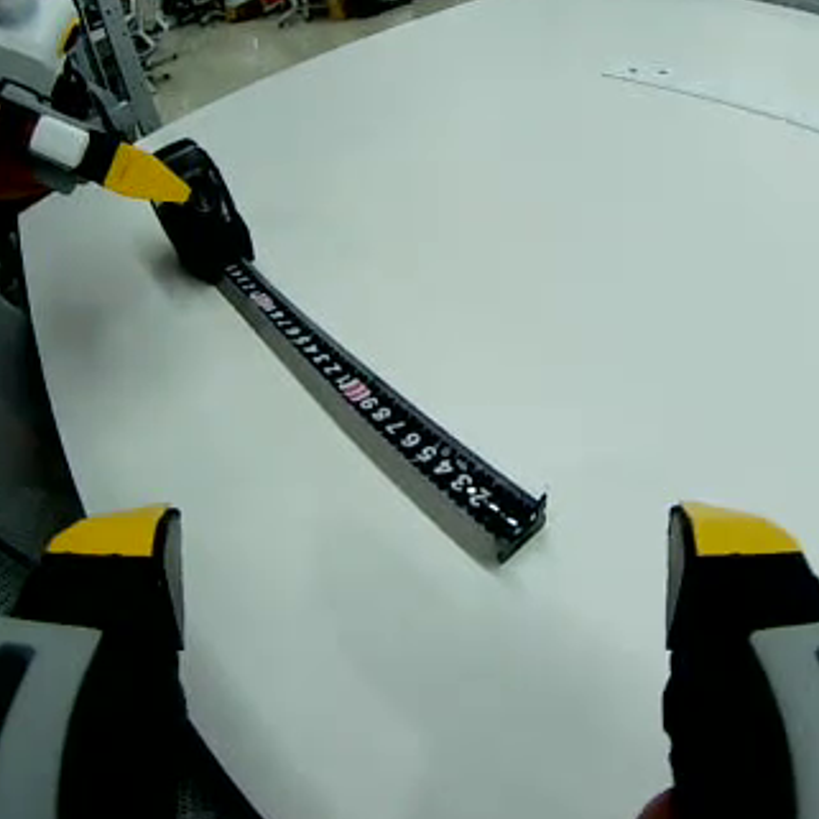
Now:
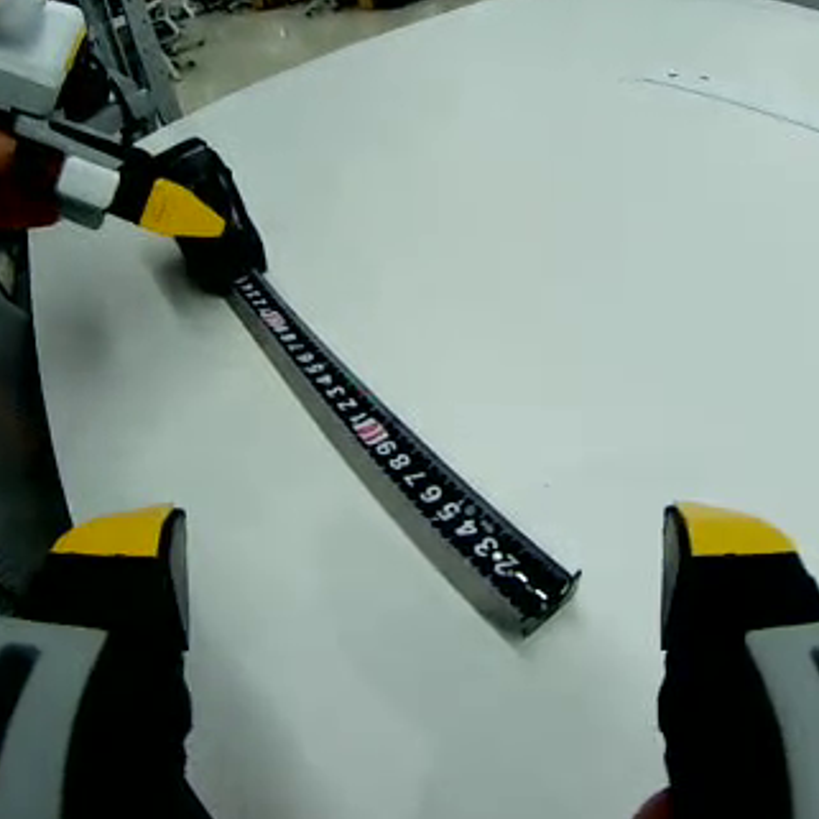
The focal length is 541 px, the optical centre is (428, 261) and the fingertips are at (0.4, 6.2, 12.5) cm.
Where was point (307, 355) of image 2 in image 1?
[295, 329]
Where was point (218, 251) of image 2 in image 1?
[209, 240]
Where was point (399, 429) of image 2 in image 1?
[381, 388]
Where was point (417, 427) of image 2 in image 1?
[402, 391]
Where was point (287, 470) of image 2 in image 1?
[285, 456]
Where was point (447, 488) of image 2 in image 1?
[441, 447]
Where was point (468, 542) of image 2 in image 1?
[463, 494]
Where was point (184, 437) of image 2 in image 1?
[184, 409]
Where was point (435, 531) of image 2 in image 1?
[431, 487]
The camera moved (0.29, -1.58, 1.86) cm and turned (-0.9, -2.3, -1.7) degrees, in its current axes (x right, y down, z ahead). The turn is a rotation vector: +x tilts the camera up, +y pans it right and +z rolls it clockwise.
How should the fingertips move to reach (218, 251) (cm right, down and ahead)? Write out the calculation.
Same point in image 1: (209, 240)
Lens distortion: small
Corrected for the turn = (209, 240) rotated by (0.9, 2.3, 1.7) degrees = (235, 226)
Disparity in y = 226 - 251 = -25 px
Pixels from centre = 226 - 261 = -35 px
Depth = (focal length * move down - pixels from centre * move ahead) / disparity = (541 * (-1.58) - (-35) * 1.86) / (-25) = (-854.78 - (-65.1)) / (-25) = -789.68 / (-25) = 31.6 cm
Right of the camera ~ -13.0 cm
Down from the camera ~ -0.6 cm
From the fingertips = (right, down, depth) - fingertips = (-13.0, -0.6, 31.6) - (0.4, 6.2, 12.5) = (-13.4, -6.8, 19.1) cm
Would closing now pinch that exact spot? no
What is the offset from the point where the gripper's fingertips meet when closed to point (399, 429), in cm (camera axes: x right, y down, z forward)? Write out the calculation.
Same point in image 1: (381, 388)
Lens distortion: small
Corrected for the turn = (381, 388) rotated by (0.9, 2.3, 1.7) degrees = (399, 378)
Disparity in y = 378 - 429 = -51 px
Pixels from centre = 378 - 261 = 117 px
Depth = (focal length * move down - pixels from centre * move ahead) / disparity = (541 * (-1.58) - 117 * 1.86) / (-51) = (-854.78 - 217.62) / (-51) = -1072.4 / (-51) = 21.0 cm
Right of the camera ~ -1.2 cm
Down from the camera ~ 6.8 cm
From the fingertips = (right, down, depth) - fingertips = (-1.2, 6.8, 21.0) - (0.4, 6.2, 12.5) = (-1.6, 0.6, 8.5) cm
Would closing now pinch that exact spot? no
